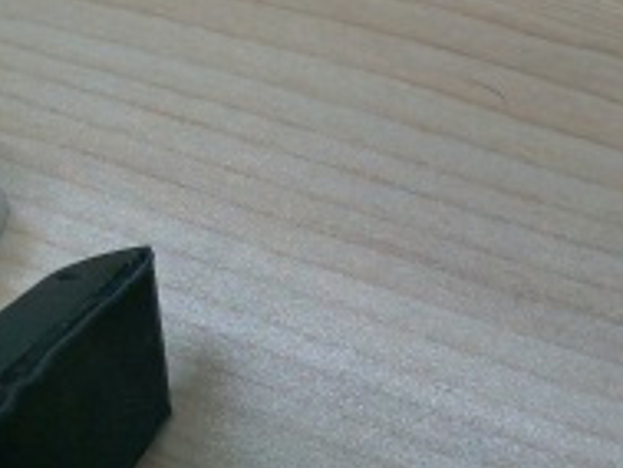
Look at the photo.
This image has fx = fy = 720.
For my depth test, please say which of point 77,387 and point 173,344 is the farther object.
Point 173,344.
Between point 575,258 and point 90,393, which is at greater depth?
Point 575,258.
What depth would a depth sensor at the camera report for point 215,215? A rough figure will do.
11 cm.
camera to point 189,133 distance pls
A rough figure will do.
12 cm.
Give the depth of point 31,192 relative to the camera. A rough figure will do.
12 cm.
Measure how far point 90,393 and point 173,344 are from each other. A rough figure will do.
3 cm.
